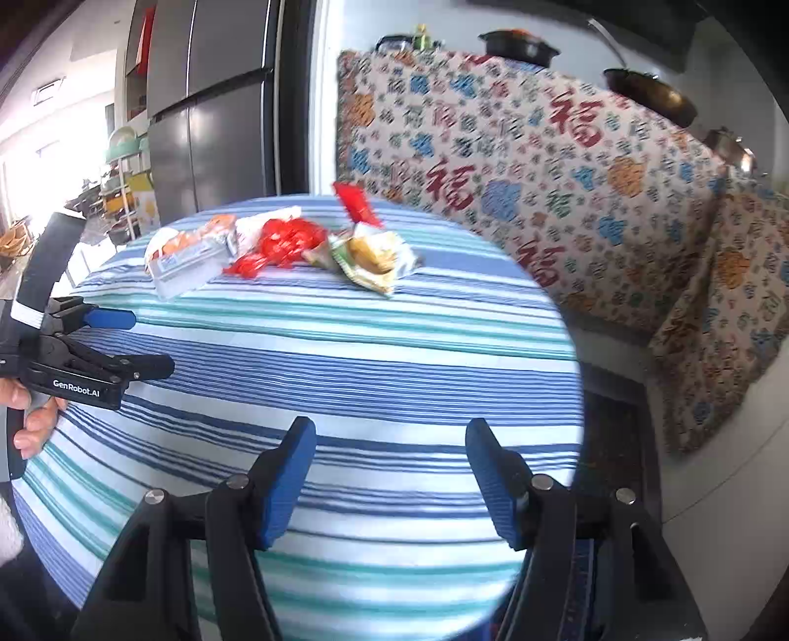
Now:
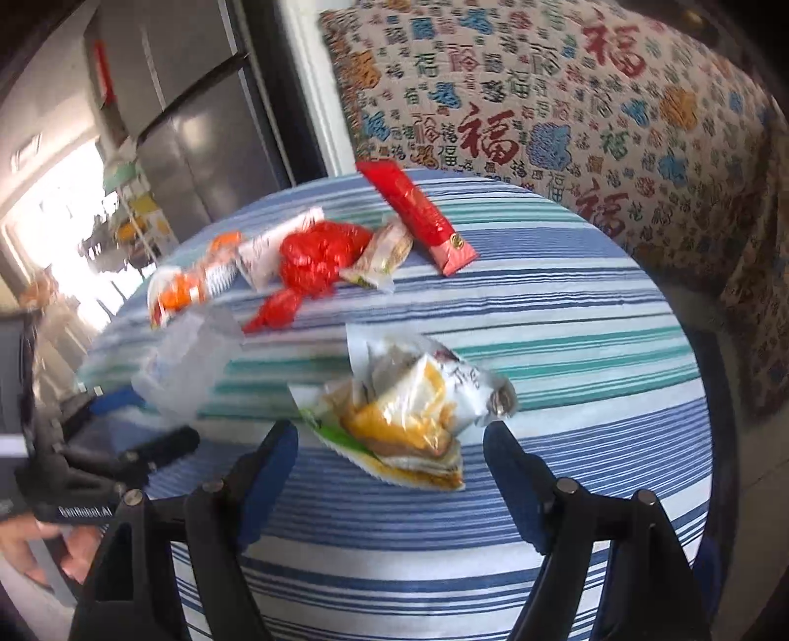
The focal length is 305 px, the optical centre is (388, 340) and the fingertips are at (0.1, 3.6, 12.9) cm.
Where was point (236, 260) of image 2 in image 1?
[229, 234]
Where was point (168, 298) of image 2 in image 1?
[170, 248]
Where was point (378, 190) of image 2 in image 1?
[344, 205]
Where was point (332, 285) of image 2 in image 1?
[292, 262]
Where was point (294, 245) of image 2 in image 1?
[273, 226]
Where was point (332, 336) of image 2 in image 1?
[285, 291]
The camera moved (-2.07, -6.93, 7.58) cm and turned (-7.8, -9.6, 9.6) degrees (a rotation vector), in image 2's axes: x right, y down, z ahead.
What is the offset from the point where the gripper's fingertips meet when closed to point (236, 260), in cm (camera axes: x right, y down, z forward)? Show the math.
Same point in image 1: (229, 234)
Lens distortion: too large to triangulate
Depth by eye ~ 23.2 cm
Right of the camera ~ -13.0 cm
Down from the camera ~ -6.8 cm
From the fingertips = (right, down, depth) - fingertips = (-13.0, -6.8, 23.2) - (0.1, 3.6, 12.9) = (-13.1, -10.4, 10.3) cm
Would the fingertips close on that exact spot? no
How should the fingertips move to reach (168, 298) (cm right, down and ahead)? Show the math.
Same point in image 1: (170, 248)
Lens distortion: too large to triangulate
Depth by eye ~ 23.7 cm
Right of the camera ~ -21.3 cm
Down from the camera ~ -4.1 cm
From the fingertips = (right, down, depth) - fingertips = (-21.3, -4.1, 23.7) - (0.1, 3.6, 12.9) = (-21.4, -7.7, 10.8) cm
Would the fingertips close on that exact spot? no
